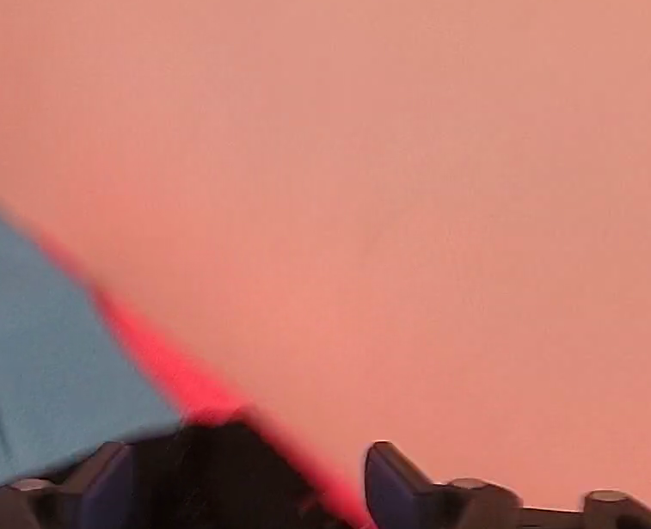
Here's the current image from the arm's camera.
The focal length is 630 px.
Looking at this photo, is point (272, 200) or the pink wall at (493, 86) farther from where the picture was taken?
point (272, 200)
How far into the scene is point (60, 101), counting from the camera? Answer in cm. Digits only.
45.6
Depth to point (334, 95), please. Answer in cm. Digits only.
27.6
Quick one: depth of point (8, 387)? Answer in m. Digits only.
0.231
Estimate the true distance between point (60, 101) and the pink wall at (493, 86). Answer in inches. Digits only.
14.1
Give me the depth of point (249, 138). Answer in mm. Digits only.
320
